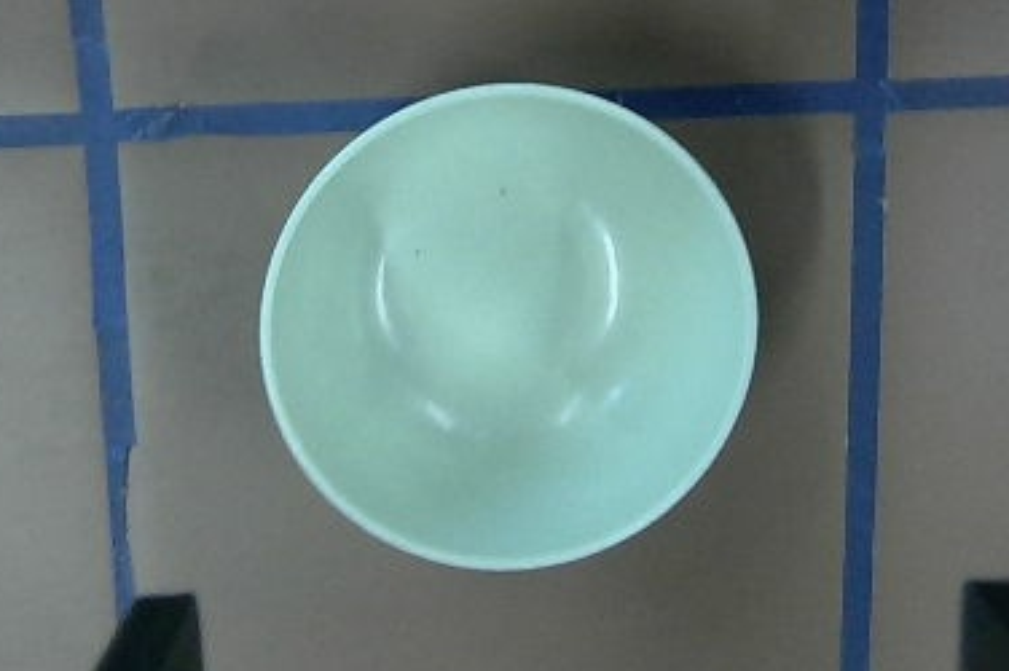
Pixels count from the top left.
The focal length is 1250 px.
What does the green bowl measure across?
13cm.
